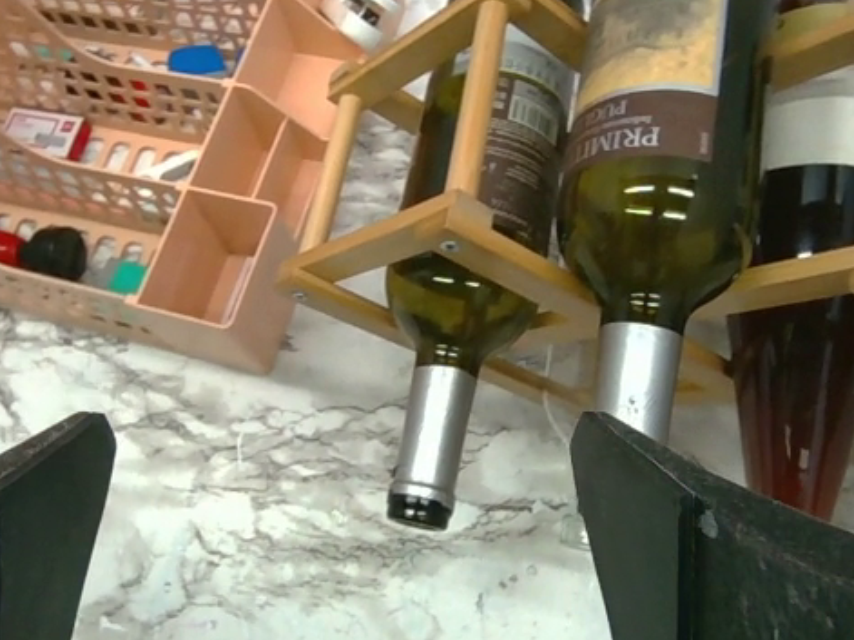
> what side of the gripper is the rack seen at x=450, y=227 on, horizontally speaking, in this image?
right
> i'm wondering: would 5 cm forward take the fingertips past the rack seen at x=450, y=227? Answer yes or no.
No
